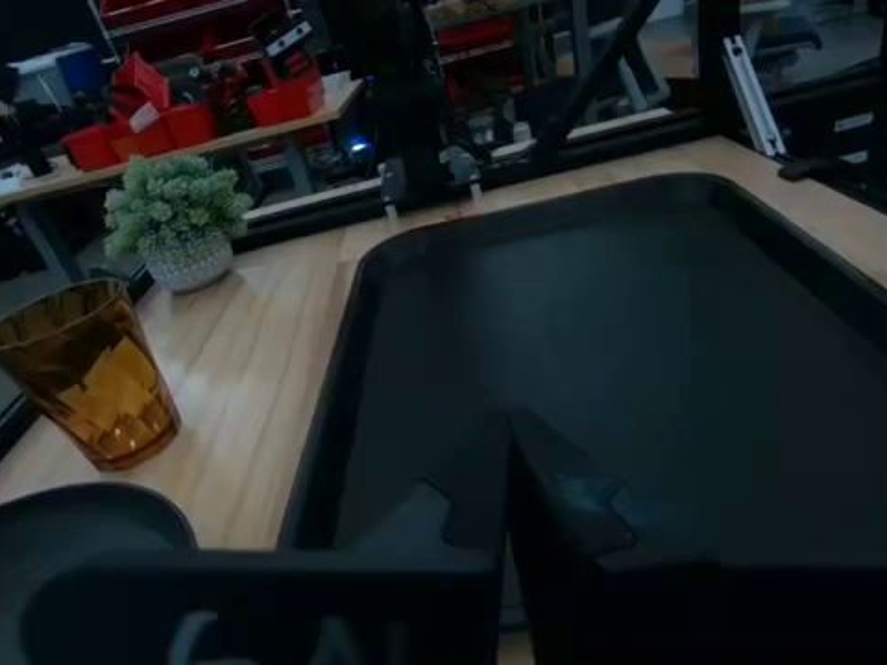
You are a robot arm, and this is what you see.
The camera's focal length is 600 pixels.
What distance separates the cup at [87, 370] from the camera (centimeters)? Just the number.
37.4
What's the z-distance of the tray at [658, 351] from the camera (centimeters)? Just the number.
38.5
